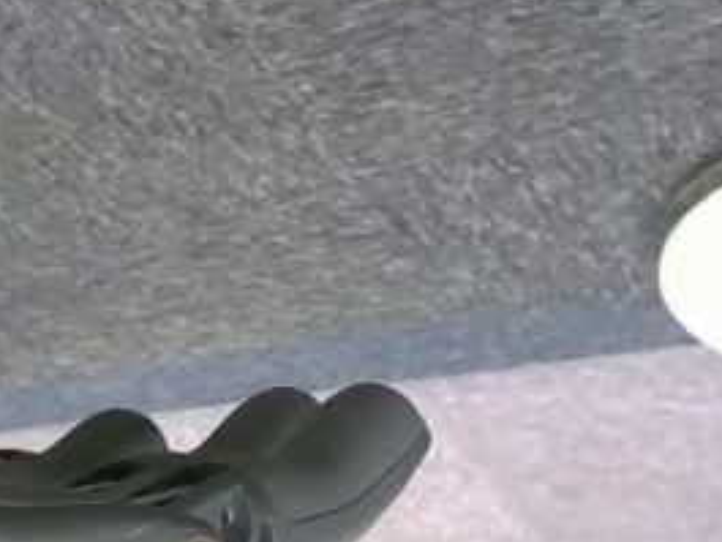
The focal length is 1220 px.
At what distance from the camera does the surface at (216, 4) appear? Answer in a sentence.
The surface at (216, 4) sits about 101.6 centimetres away.
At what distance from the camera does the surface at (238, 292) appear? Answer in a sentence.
The surface at (238, 292) sits about 133.2 centimetres away.
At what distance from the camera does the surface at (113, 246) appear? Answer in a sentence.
The surface at (113, 246) sits about 129.4 centimetres away.
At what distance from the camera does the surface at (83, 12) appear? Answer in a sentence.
The surface at (83, 12) sits about 103.7 centimetres away.
